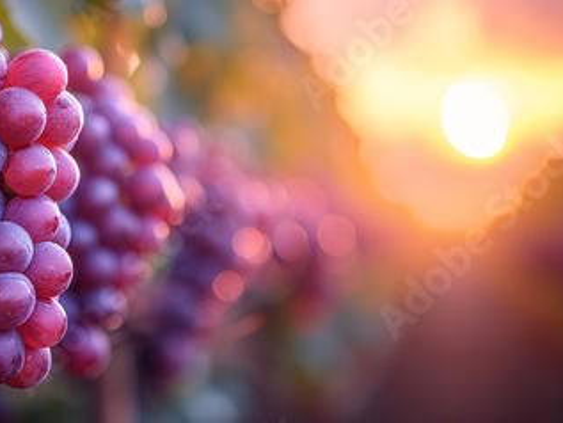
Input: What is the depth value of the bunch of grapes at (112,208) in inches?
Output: ~21.8 in.
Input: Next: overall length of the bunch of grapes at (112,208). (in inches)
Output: ~5.3 in.
